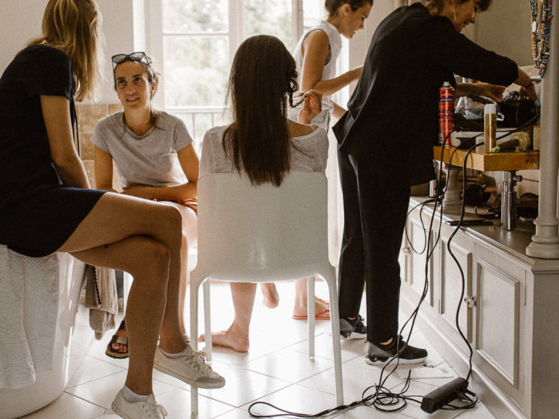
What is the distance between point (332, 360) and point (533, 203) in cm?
100

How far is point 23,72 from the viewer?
6.69 ft

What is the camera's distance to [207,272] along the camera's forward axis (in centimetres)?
220

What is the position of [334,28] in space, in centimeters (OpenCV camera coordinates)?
(24, -80, 303)

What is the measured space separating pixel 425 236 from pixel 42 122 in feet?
5.44

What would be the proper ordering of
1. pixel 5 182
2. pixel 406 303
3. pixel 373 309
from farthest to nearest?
1. pixel 406 303
2. pixel 373 309
3. pixel 5 182

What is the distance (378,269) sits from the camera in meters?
2.53

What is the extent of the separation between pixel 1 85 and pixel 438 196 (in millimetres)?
1619

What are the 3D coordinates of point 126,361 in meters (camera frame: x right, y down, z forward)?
(-0.62, 0.62, 2.77)

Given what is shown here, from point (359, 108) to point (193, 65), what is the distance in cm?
188

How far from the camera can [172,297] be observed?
223 cm

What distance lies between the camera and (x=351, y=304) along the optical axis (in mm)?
2908

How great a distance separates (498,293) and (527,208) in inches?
22.7

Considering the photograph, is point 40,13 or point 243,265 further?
point 40,13

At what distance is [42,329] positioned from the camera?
2157 mm

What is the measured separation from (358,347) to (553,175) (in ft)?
3.99

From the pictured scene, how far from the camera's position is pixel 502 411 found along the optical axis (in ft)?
7.18

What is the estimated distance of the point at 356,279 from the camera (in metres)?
2.86

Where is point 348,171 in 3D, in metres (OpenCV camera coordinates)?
(0.28, -0.16, 2.82)

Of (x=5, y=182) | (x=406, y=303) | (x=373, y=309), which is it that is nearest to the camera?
(x=5, y=182)

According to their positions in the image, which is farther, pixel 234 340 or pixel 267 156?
pixel 234 340

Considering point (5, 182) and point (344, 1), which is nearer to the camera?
point (5, 182)

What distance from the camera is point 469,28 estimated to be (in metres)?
3.46
